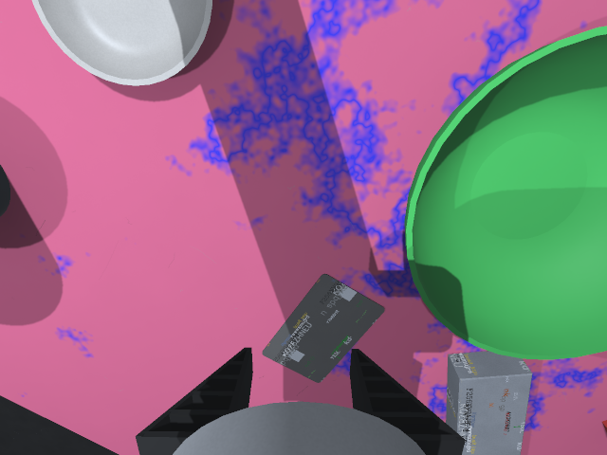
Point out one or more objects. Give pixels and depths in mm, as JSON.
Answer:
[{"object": "bowl", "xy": [520, 208], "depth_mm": 232}, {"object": "box", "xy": [487, 401], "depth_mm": 268}, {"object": "card", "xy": [322, 328], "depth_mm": 276}]

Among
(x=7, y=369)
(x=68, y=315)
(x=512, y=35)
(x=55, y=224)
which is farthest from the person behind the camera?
(x=7, y=369)

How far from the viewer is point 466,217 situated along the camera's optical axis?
235 mm

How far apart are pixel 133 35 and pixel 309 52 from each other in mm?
94

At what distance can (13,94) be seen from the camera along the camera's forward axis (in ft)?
0.71

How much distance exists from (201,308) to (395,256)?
0.14m

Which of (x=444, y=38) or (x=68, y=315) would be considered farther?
(x=68, y=315)

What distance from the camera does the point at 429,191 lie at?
21.3cm

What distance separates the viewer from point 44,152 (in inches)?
9.02

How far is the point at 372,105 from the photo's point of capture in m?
0.21

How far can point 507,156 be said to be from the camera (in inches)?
8.65

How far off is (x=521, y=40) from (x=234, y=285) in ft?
0.74

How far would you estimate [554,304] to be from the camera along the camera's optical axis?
23.3cm

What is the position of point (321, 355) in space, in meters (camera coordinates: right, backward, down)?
(0.014, -0.287, 0.098)

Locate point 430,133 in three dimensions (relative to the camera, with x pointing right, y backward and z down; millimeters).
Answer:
(74, -219, -55)

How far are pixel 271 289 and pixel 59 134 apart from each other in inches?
6.44

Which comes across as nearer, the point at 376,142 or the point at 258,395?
the point at 376,142

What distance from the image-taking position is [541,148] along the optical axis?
0.22 meters
